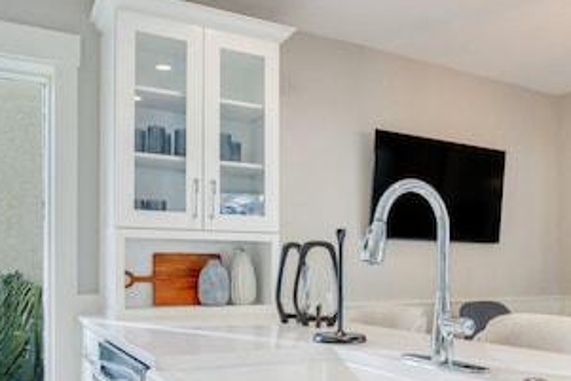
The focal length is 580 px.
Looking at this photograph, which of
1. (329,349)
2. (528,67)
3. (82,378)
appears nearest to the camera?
(329,349)

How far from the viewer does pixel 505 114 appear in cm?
414

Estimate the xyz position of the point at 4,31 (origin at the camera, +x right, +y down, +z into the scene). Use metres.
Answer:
(-1.20, -0.67, 2.64)

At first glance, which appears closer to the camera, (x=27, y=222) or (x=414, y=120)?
(x=27, y=222)

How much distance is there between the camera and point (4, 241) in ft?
8.80

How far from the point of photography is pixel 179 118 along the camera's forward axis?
8.77ft

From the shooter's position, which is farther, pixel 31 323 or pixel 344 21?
pixel 344 21

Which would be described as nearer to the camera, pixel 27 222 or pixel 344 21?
pixel 27 222

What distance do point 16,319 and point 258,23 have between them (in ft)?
5.81

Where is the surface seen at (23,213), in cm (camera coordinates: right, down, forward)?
(-121, 12, 273)

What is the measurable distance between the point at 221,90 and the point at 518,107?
246cm

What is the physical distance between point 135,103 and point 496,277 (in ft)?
8.90

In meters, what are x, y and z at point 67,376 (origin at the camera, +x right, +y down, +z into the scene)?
(-0.99, 0.85, 2.60)

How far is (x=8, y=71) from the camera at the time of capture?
2.76 m

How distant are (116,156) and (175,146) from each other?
26 cm

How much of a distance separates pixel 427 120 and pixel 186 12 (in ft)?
5.83

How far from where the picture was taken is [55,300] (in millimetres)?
2612

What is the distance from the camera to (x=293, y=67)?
3336 millimetres

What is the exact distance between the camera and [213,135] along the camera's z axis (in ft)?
8.86

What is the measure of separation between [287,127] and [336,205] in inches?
21.1

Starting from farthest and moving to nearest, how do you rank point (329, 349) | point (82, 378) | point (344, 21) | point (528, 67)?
point (528, 67) > point (344, 21) > point (82, 378) > point (329, 349)

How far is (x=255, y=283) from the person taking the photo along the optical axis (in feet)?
9.19

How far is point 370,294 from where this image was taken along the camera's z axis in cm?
341
